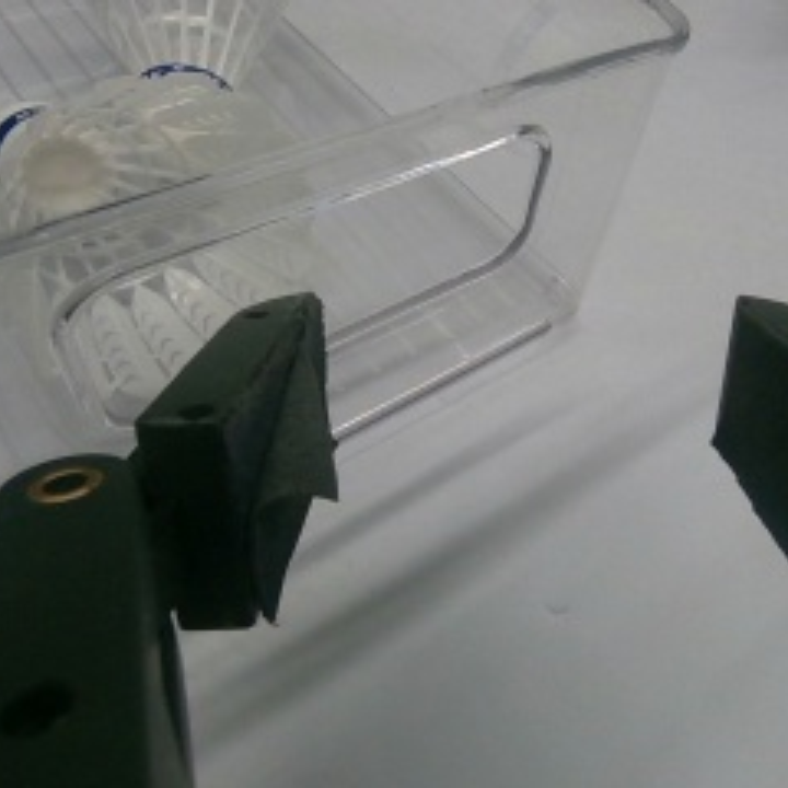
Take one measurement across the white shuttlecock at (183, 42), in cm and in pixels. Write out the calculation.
Physical size ≈ 3.9 cm
Edge pixels: (109, 42), (264, 42)
Apparent size = 264 − 109 = 155 px
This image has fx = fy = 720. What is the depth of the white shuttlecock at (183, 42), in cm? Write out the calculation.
Depth = focal length × physical size / apparent size = 720 × 3.9 / 155 = 18.1 cm
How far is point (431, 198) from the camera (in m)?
0.213
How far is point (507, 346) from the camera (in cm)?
18.3
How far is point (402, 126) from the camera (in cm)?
10.5
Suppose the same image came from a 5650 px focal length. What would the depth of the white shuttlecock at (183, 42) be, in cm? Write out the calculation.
Depth = focal length × physical size / apparent size = 5650 × 3.9 / 155 = 142.2 cm
